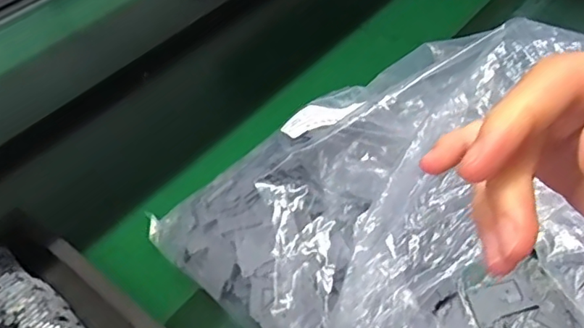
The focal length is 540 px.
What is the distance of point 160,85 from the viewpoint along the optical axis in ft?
2.952

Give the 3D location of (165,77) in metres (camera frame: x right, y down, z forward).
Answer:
(-0.194, -0.139, 0.893)

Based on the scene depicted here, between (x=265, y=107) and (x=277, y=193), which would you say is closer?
(x=277, y=193)

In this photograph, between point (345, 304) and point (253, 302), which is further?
point (253, 302)

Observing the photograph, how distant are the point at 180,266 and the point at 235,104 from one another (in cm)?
44.4

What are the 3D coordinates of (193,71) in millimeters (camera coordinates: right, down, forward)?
(-150, -147, 879)

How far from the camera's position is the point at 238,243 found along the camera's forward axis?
0.427m

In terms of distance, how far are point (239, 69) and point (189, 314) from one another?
483mm

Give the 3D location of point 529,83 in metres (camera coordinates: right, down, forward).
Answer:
(0.061, -0.020, 0.130)

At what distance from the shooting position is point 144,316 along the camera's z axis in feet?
1.381

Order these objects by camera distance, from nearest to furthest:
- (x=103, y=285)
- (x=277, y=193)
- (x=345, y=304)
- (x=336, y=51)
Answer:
(x=345, y=304), (x=277, y=193), (x=103, y=285), (x=336, y=51)

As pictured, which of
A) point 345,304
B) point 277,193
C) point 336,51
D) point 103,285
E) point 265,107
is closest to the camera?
point 345,304

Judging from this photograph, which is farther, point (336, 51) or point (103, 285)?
point (336, 51)

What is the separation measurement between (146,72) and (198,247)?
0.512m

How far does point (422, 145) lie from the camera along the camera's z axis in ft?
1.024

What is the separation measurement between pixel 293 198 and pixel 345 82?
35.3 cm

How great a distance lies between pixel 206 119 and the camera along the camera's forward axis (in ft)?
2.984

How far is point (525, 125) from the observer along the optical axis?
4.97 inches

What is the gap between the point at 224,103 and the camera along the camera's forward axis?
2.924ft

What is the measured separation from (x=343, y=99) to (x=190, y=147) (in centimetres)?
47.8

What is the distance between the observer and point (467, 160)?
127mm

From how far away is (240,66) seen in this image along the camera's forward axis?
2.794 ft

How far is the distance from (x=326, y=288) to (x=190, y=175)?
48.8cm
